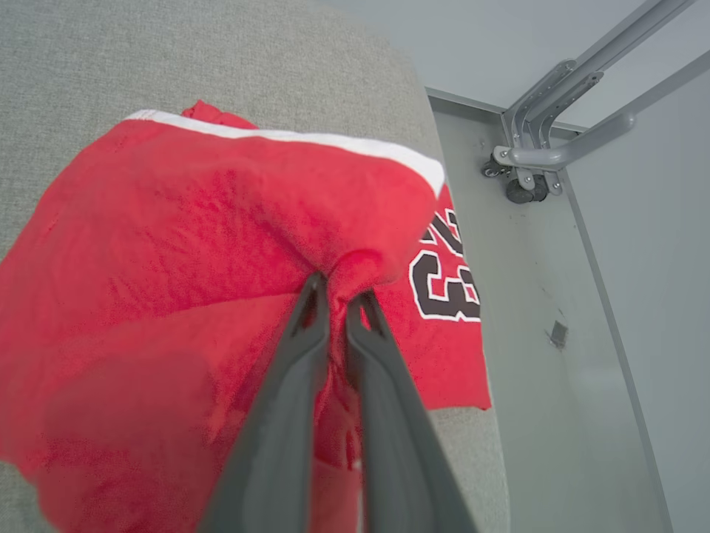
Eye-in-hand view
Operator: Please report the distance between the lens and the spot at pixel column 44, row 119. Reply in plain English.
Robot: Around 0.173 m.
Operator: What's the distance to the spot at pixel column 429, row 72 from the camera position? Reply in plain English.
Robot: 0.746 m from the camera.
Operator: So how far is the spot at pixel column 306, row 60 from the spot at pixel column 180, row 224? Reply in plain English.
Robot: It comes to 0.196 m.
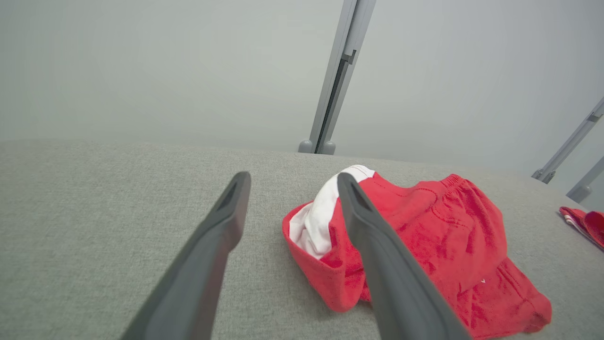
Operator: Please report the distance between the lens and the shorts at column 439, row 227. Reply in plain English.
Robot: Around 0.210 m.
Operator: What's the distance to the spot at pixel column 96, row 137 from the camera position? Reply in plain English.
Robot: 0.554 m from the camera.
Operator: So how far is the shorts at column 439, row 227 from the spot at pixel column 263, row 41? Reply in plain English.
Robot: It comes to 0.499 m.
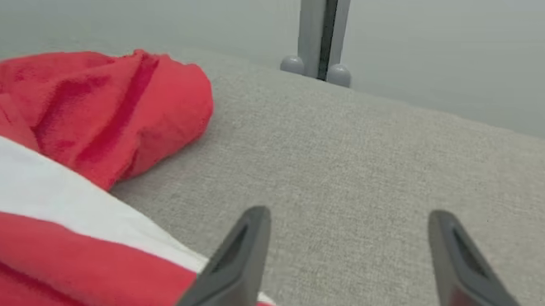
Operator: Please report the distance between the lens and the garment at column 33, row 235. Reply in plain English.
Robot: Around 0.150 m.
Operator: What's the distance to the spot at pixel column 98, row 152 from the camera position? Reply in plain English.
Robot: 0.220 m from the camera.
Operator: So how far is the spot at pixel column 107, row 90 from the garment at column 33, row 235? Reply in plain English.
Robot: It comes to 0.103 m.
